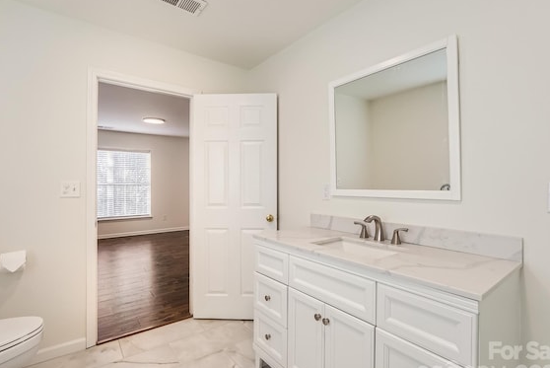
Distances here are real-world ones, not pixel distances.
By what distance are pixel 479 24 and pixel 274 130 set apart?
5.09ft

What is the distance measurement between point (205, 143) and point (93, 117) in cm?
86

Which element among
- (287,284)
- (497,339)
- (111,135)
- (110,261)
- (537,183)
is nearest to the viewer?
(497,339)

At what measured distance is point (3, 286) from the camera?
1746 millimetres

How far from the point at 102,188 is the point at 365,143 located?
20.0 feet

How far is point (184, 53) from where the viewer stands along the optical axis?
2501 mm

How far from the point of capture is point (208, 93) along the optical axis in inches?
104

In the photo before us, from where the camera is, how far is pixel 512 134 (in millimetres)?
1199

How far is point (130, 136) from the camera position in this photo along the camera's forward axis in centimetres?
632

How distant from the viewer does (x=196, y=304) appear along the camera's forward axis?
2439 mm

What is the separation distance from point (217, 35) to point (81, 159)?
144 cm

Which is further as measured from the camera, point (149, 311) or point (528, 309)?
point (149, 311)

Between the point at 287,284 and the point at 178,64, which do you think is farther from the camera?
the point at 178,64

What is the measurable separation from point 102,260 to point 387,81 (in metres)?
4.63

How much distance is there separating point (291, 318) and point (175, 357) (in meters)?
0.98

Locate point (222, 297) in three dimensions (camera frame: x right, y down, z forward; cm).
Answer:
(-48, 103, 244)

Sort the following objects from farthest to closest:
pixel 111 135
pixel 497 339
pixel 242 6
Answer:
pixel 111 135, pixel 242 6, pixel 497 339

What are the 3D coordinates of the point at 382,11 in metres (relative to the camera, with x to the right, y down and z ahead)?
(0.67, -1.08, 1.70)

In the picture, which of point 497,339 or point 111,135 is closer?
point 497,339

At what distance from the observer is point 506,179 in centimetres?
121

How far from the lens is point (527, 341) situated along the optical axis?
1136mm

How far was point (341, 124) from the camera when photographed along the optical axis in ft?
6.46

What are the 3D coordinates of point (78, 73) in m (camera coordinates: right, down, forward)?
(-1.46, -0.82, 2.01)
